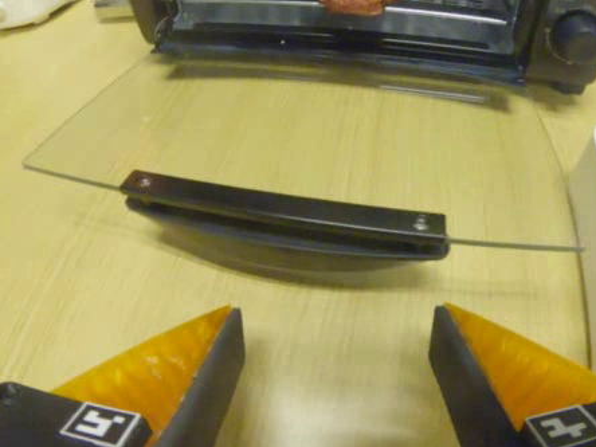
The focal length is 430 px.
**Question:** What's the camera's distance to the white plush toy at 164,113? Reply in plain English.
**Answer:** There isn't a white plush toy in this view.

**Question:** Depth estimate for the door handle at 285,214, please. Reply in plain English.
**Answer:** It's 16.0 centimetres away.

